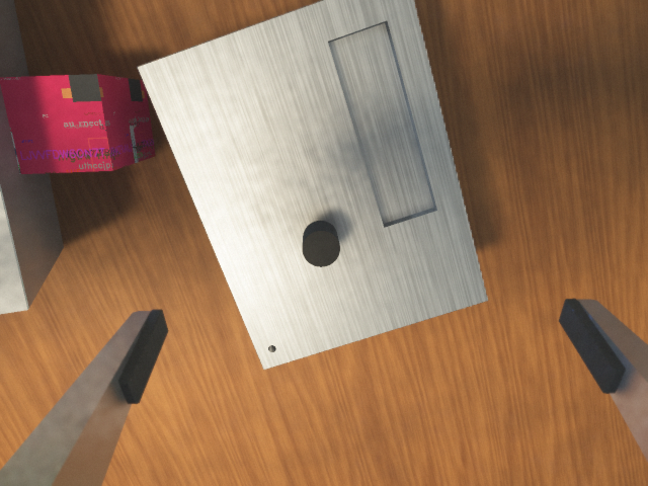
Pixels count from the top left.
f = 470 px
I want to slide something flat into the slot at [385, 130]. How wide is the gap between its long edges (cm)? 2.7
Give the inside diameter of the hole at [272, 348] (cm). 0.4
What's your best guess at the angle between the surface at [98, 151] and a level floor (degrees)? 0
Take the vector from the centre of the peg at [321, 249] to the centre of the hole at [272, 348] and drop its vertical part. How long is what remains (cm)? 6.5
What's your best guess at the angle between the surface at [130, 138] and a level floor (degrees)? 90
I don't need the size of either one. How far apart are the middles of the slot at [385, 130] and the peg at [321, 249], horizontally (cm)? 5.8
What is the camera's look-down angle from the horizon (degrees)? 73
